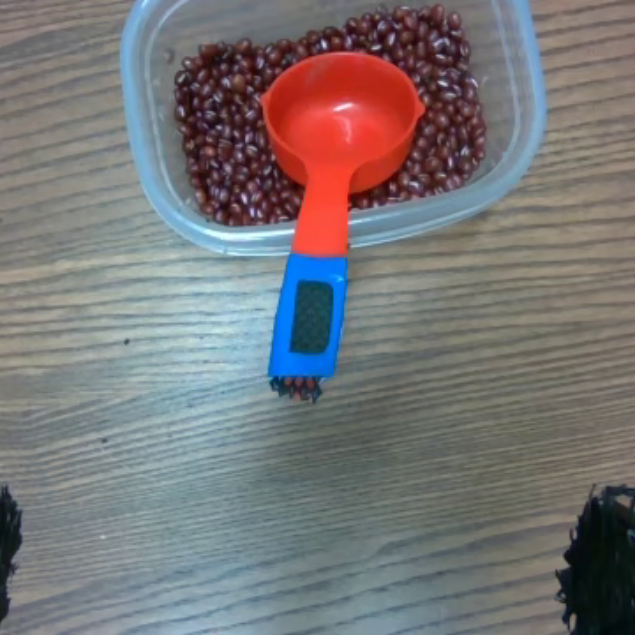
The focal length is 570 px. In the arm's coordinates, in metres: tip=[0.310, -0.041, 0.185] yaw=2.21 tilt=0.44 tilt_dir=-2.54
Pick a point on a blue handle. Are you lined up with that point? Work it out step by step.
Blue handle: at (302, 351)
Where the gripper would land: (296, 386)
Error right in the picture ≈ 0.002 m
Error up in the picture ≈ 0.023 m
Picture right, in the arm's axes = (cos(yaw), sin(yaw)) = (cos(2.21), sin(2.21)) = (-0.597, 0.803)
Picture up, in the arm's axes = (-sin(yaw), cos(yaw)) = (-0.803, -0.597)
Move = error right · picture right + error up · picture up = 0.002 · (-0.597, 0.803) + 0.023 · (-0.803, -0.597) = (-0.020, -0.012) m
Target = tip + move = (0.310, -0.041) + (-0.020, -0.012) = (0.290, -0.053) m
Length of the move = √((-0.020)² + (-0.012)²) = 0.023 m
Lined up (within 0.02 m)? 0.023 ≥ 0.02, so no
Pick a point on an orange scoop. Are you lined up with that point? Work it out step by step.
Orange scoop: at (343, 106)
Where the gripper would land: (296, 386)
Error right in the picture ≈ 0.021 m
Error up in the picture ≈ 0.132 m
Picture right, in the arm's axes = (cos(yaw), sin(yaw)) = (cos(2.21), sin(2.21)) = (-0.597, 0.803)
Picture up, in the arm's axes = (-sin(yaw), cos(yaw)) = (-0.803, -0.597)
Move = error right · picture right + error up · picture up = 0.021 · (-0.597, 0.803) + 0.132 · (-0.803, -0.597) = (-0.119, -0.062) m
Target = tip + move = (0.310, -0.041) + (-0.119, -0.062) = (0.191, -0.103) m
Length of the move = √((-0.119)² + (-0.062)²) = 0.134 m
Lined up (within 0.02 m)? 0.134 ≥ 0.02, so no
